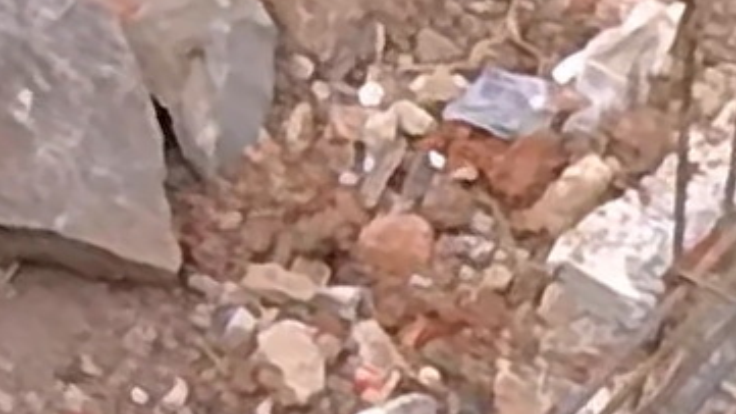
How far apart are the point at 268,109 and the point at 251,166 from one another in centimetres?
5.6

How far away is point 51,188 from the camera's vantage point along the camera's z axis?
107.4 cm

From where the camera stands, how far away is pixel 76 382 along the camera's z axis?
1.092 m

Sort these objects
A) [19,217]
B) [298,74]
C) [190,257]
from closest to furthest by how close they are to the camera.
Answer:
[19,217]
[190,257]
[298,74]

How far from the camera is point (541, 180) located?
4.189 ft

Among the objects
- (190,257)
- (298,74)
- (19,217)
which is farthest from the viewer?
(298,74)

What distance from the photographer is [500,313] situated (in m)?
1.230

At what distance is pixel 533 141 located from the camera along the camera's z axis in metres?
1.300

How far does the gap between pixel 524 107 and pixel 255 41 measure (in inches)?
9.70

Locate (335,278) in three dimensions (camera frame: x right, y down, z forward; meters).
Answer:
(-0.026, 0.056, 1.197)

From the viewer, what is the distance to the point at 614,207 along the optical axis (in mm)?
1286

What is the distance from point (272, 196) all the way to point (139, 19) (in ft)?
0.599

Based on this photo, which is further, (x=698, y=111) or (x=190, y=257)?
(x=698, y=111)

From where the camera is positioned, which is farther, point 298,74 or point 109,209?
point 298,74

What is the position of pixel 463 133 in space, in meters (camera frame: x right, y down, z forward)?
(0.081, -0.062, 1.297)

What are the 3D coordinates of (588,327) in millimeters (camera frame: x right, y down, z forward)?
(178, 98, 1241)

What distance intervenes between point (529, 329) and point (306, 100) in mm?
266

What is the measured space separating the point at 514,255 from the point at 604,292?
0.079 meters

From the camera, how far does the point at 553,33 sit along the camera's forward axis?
54.47 inches

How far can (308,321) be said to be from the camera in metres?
1.165

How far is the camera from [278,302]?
116.6 cm

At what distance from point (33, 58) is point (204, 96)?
0.151 meters
